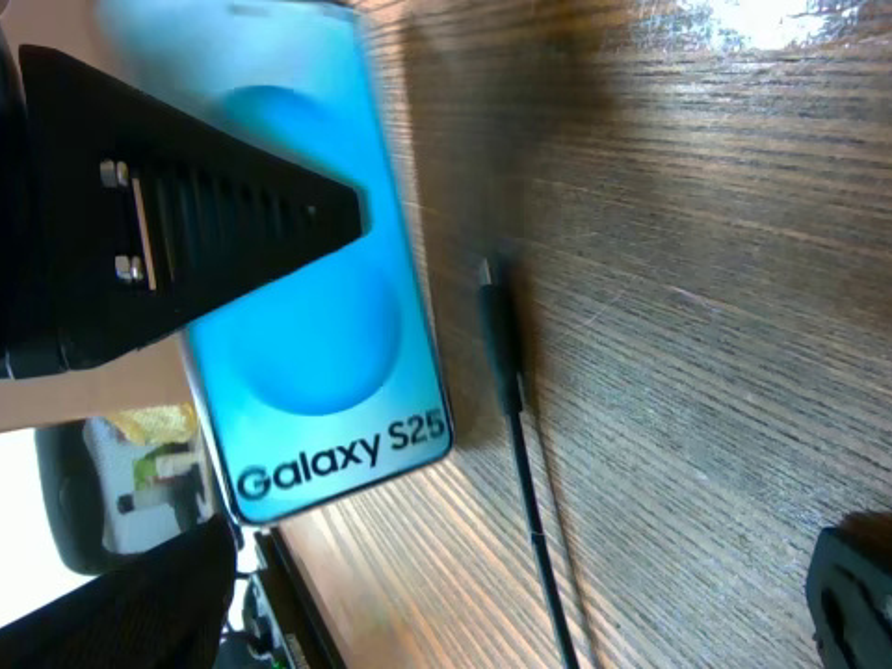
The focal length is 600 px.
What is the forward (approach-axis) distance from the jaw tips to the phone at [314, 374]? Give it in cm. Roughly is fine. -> About 7 cm
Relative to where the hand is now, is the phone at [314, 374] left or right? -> Left
